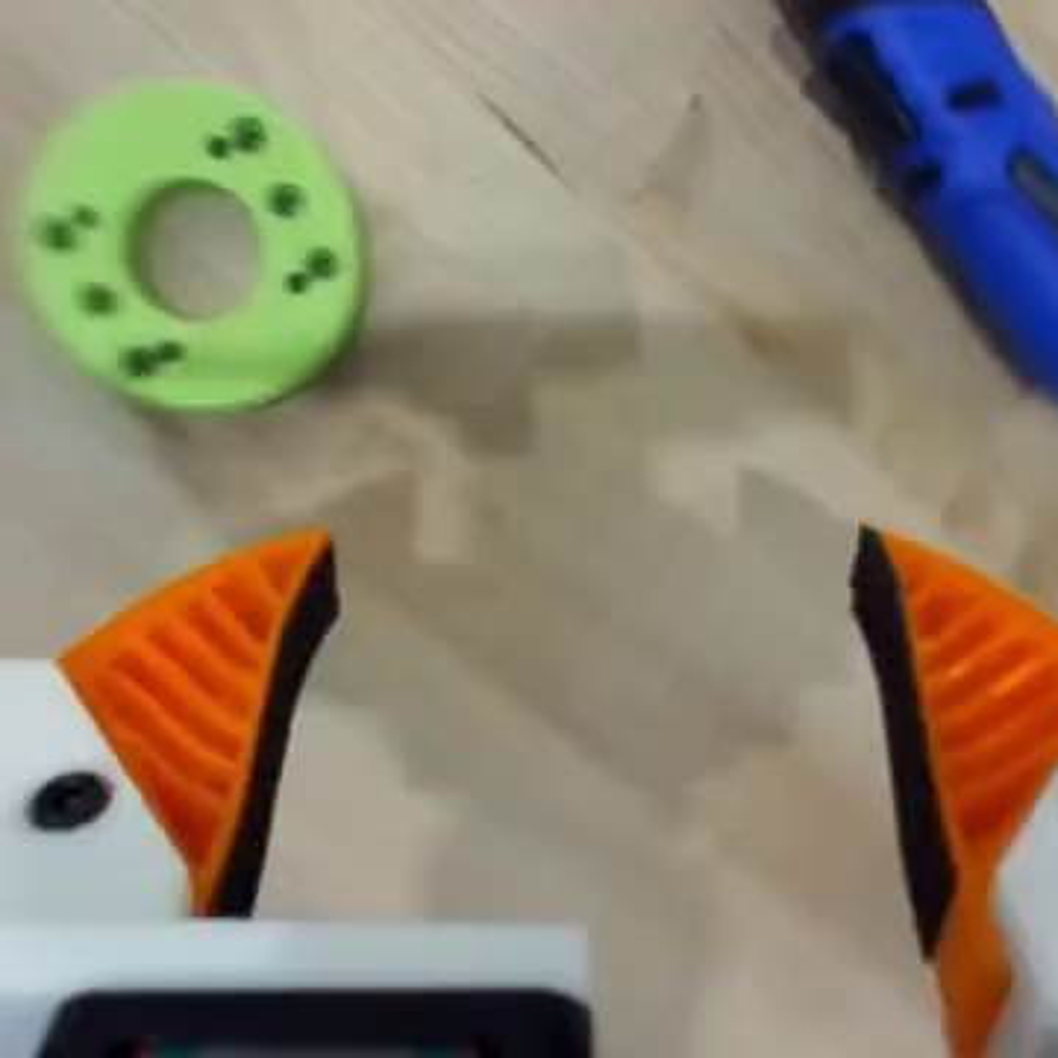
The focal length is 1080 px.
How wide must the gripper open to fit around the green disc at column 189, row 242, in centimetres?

8.9 centimetres

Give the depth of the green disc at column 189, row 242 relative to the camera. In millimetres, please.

309 millimetres

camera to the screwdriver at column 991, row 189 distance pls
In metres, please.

0.304 metres

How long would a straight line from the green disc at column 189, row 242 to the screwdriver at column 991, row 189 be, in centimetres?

22.9 centimetres

